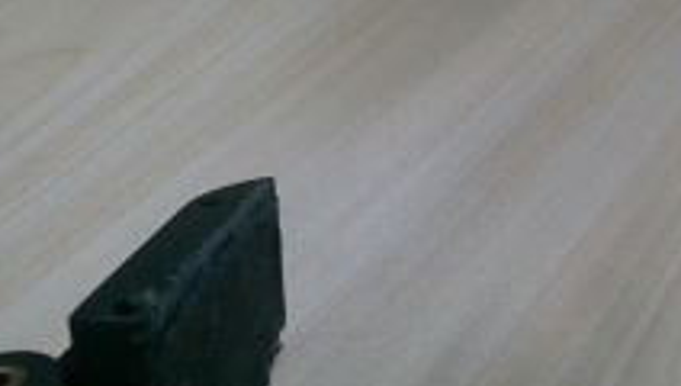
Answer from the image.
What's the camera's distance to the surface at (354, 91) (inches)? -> 7.2 in
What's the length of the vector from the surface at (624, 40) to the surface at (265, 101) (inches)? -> 4.0 in
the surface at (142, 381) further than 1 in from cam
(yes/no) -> Yes
